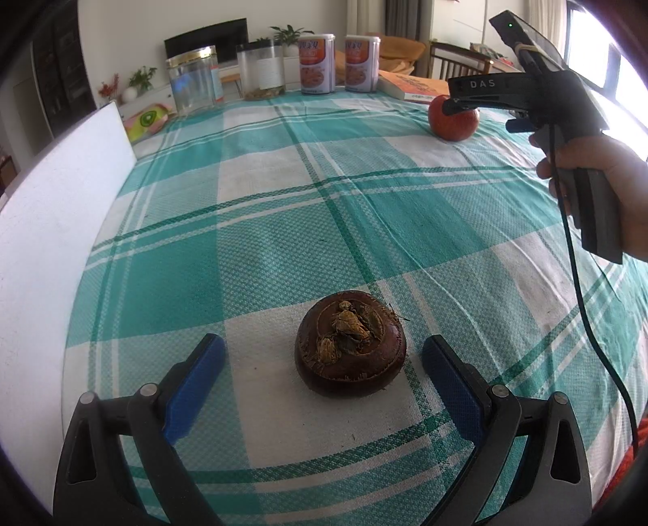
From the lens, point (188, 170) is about 22 cm away.
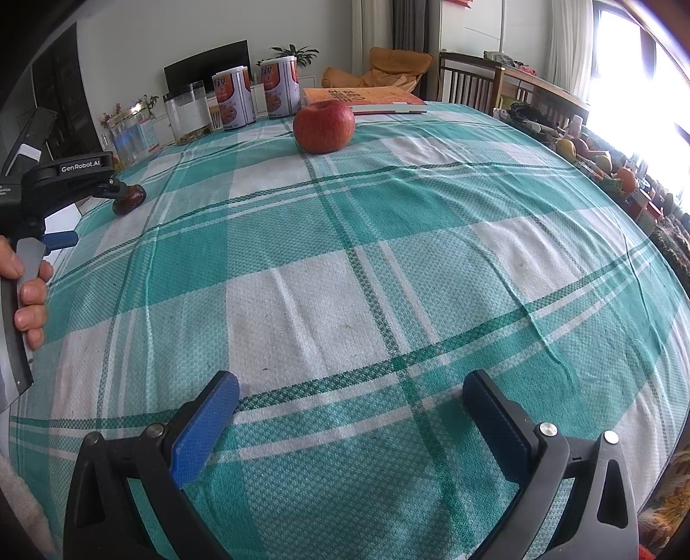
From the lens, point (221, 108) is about 34 cm away.
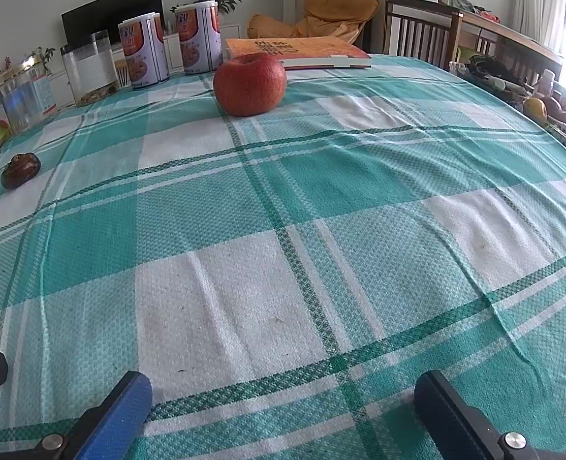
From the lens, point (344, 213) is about 17 cm away.
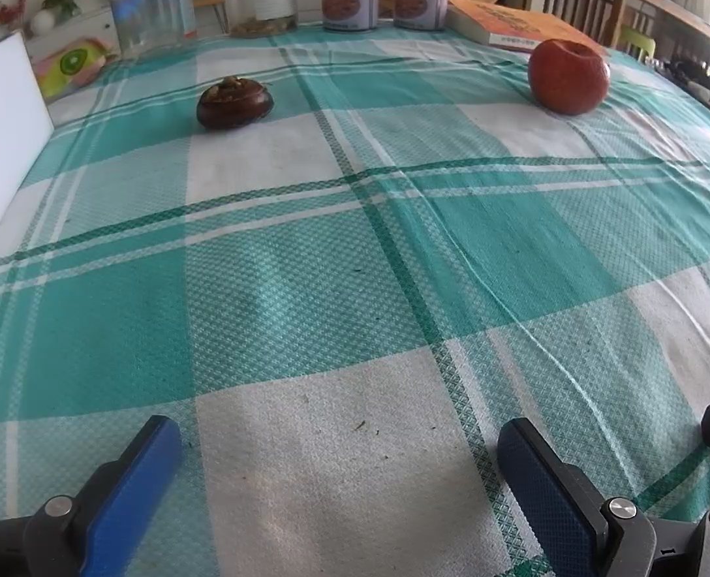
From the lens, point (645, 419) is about 11 cm away.
